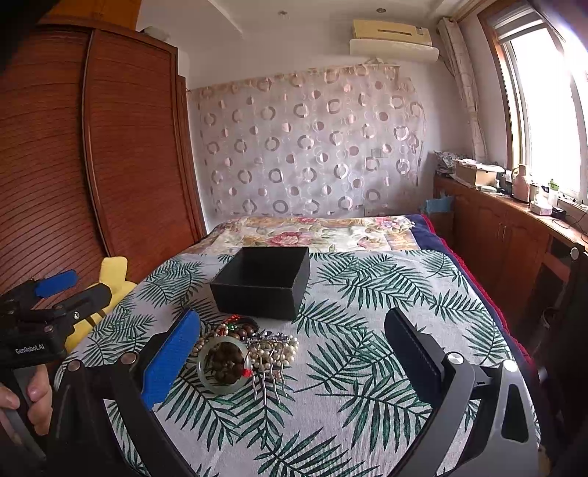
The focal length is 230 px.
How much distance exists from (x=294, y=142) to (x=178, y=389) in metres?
2.138

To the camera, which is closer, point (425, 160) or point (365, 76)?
point (365, 76)

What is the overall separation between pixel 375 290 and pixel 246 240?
3.530 ft

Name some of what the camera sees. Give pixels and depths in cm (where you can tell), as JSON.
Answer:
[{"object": "black box", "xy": [263, 281]}, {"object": "bangle", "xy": [222, 365]}, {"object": "metal hair comb", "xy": [271, 374], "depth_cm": 22.1}]

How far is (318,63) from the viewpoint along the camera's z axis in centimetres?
162.7

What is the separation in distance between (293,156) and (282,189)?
13.91 inches

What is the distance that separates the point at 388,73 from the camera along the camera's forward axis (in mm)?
1525

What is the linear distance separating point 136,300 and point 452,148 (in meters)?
2.590

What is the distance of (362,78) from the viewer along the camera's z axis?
1607 millimetres

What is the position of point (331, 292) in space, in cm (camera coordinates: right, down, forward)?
(6.2, 7.3, 35.6)

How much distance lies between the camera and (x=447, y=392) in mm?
45

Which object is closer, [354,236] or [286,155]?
[354,236]

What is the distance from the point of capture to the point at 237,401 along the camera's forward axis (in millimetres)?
196

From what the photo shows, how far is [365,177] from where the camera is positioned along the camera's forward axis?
2024mm

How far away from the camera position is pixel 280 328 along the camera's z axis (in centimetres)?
29.8

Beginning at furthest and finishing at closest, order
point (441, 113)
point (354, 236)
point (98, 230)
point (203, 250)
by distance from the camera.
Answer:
1. point (441, 113)
2. point (354, 236)
3. point (203, 250)
4. point (98, 230)

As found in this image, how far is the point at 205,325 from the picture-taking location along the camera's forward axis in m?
0.314

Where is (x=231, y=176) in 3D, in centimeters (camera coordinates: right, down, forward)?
(-63.8, -73.9, 221.7)
